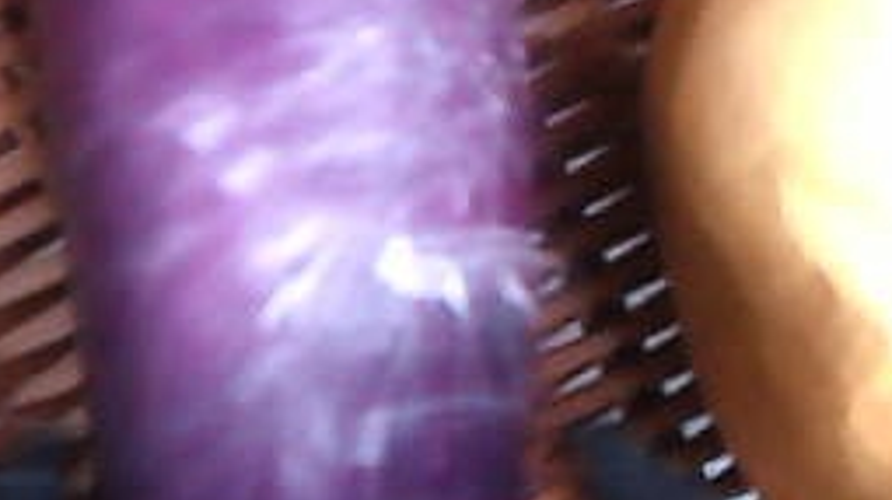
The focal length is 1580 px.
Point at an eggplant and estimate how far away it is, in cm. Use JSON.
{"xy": [288, 124], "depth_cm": 10.2}
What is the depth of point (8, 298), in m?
0.16
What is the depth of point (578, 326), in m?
0.17
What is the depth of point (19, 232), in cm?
15.5
